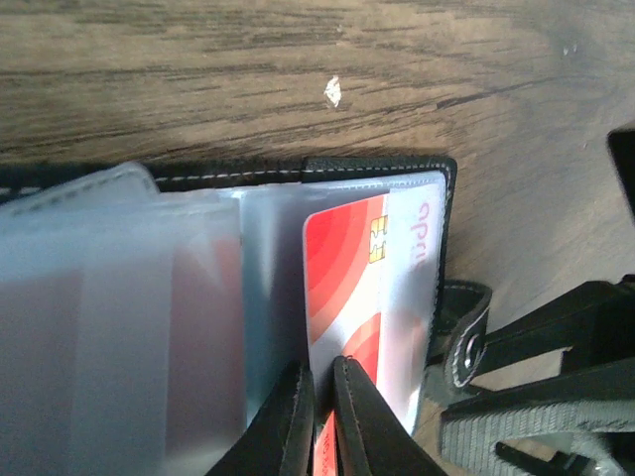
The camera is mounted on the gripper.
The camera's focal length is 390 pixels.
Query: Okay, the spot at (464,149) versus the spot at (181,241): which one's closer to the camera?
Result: spot at (181,241)
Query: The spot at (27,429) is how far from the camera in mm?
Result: 64
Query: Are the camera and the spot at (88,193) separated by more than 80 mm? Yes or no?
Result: No.
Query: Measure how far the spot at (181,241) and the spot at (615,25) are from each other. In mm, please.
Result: 213
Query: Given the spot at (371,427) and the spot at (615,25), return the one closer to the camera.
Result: spot at (371,427)
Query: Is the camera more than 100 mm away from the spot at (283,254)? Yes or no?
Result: No.
